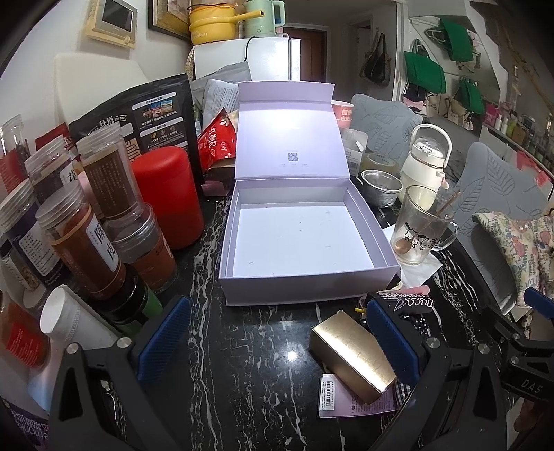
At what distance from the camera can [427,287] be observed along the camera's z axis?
0.252 meters

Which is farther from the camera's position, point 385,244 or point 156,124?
point 156,124

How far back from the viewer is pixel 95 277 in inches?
5.96

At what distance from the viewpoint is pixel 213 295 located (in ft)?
0.892

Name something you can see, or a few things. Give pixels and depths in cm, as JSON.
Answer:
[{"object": "gold box", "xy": [351, 360], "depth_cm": 16.0}, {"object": "empty white box", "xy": [304, 281], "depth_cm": 23.1}]

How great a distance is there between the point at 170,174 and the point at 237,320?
0.209 metres

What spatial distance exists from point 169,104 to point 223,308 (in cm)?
35.3

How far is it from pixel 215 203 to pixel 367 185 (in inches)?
12.34

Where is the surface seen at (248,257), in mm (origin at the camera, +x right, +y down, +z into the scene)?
(-41, 34, 315)

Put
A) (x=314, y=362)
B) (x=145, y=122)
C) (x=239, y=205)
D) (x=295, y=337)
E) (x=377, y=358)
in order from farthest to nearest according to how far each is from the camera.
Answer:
1. (x=239, y=205)
2. (x=145, y=122)
3. (x=295, y=337)
4. (x=314, y=362)
5. (x=377, y=358)

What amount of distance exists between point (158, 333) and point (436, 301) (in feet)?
1.137

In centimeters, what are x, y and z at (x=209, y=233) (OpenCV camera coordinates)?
(-11.7, -0.2, 36.2)

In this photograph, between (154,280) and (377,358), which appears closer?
(377,358)

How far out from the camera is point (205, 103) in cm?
51.1

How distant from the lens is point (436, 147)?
0.316 meters

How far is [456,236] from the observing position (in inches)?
9.95

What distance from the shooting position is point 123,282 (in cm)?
18.7

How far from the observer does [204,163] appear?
41.2cm
